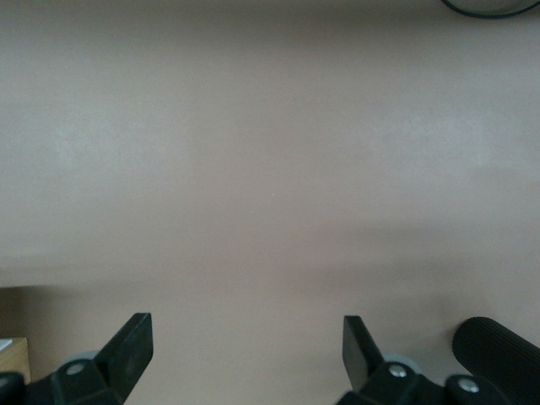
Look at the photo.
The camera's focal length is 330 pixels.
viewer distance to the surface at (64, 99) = 49.1 cm
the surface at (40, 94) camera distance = 48.8 cm
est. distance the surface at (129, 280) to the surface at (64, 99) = 29.6 cm
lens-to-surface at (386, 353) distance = 55.4 cm
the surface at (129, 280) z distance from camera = 51.9 cm
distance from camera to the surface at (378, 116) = 52.2 cm
